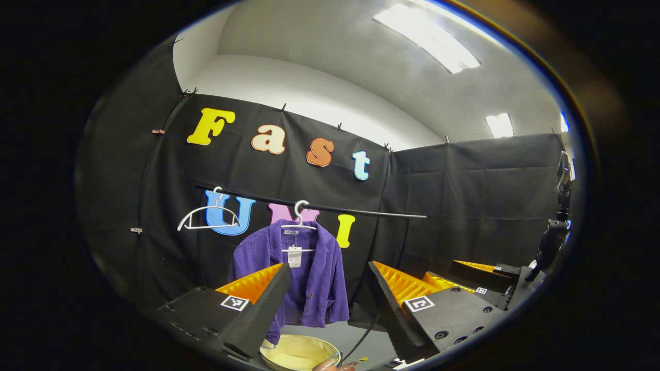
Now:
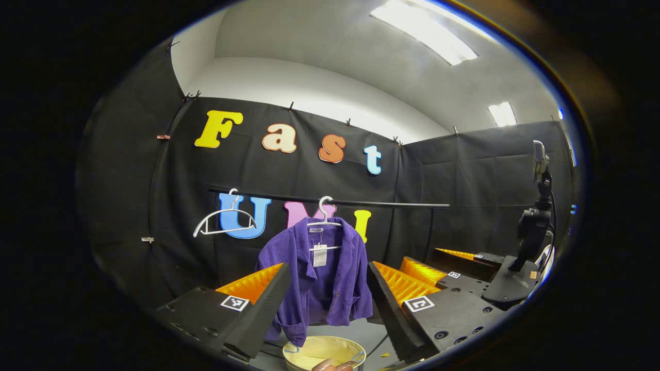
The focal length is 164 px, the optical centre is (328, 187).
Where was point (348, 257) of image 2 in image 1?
[321, 261]
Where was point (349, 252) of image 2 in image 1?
[323, 255]
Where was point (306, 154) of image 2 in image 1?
[293, 157]
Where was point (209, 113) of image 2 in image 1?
[203, 111]
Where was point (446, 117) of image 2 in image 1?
[440, 126]
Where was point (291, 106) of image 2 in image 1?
[283, 107]
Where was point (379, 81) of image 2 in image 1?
[376, 87]
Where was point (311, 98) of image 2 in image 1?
[305, 100]
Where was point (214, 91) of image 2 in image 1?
[211, 89]
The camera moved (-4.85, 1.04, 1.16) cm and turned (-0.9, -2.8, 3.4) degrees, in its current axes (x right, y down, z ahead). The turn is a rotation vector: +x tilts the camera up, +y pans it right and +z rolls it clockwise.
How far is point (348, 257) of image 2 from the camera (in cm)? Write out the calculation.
Same point in image 1: (321, 261)
Lens distortion: too large to triangulate
Depth ≈ 50.6 cm
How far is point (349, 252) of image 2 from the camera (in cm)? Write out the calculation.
Same point in image 1: (323, 255)
Lens distortion: too large to triangulate
Depth ≈ 50.9 cm
